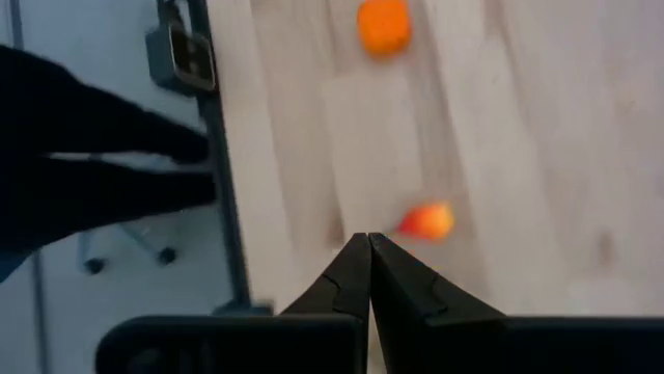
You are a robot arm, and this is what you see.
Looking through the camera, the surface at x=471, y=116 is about 230 mm away.
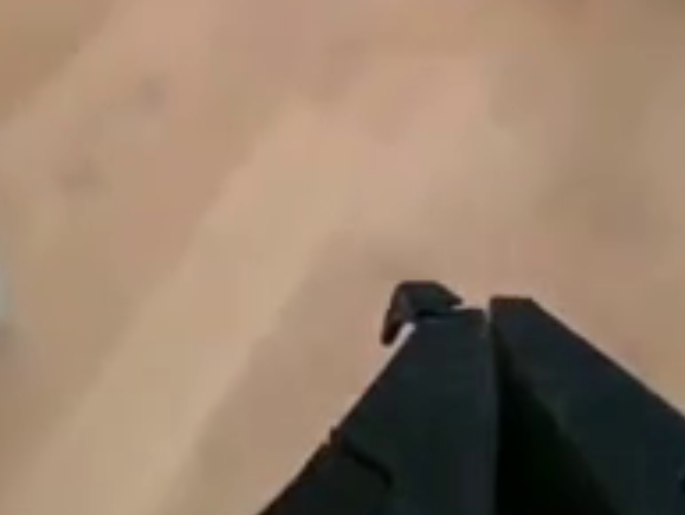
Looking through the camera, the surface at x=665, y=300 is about 466 mm away.
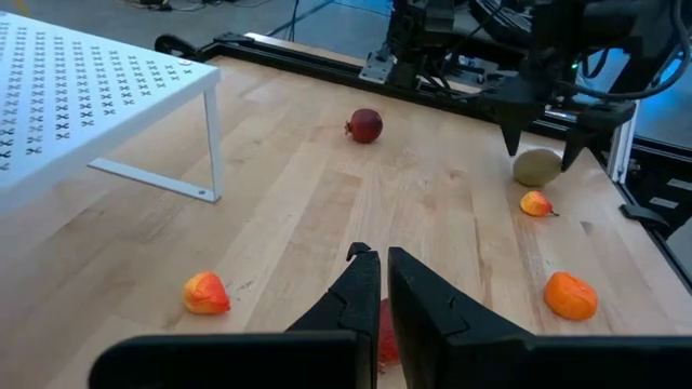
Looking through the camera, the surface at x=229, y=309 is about 270 mm away.
